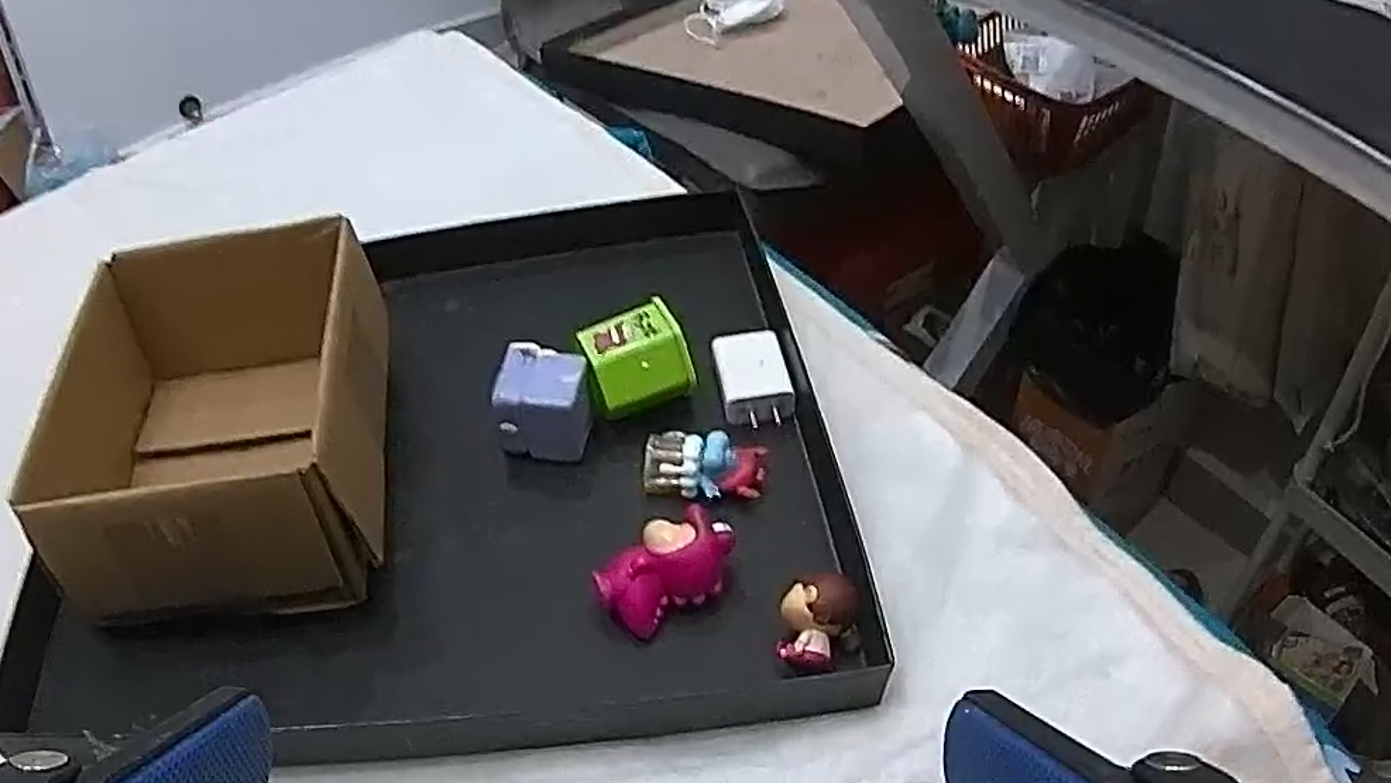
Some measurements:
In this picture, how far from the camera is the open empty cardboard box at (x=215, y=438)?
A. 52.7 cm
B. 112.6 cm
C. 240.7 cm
A
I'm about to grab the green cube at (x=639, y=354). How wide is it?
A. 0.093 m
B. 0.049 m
B
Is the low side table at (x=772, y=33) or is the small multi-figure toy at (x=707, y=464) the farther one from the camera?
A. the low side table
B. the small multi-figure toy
A
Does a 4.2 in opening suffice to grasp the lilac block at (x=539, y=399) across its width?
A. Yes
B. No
A
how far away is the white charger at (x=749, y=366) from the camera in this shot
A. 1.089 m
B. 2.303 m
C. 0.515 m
C
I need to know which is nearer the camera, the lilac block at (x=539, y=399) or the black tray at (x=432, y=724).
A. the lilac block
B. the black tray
B
